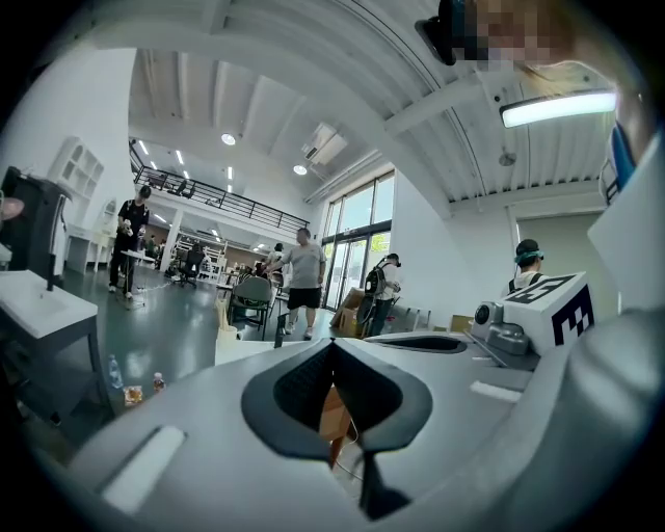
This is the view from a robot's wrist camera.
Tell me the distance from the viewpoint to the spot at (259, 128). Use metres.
4.54 metres
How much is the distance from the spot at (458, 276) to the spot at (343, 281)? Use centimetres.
326 centimetres
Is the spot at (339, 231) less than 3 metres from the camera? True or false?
False
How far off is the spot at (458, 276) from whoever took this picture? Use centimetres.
211 centimetres
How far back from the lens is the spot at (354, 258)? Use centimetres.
476 centimetres
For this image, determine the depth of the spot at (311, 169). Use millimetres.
5932 millimetres
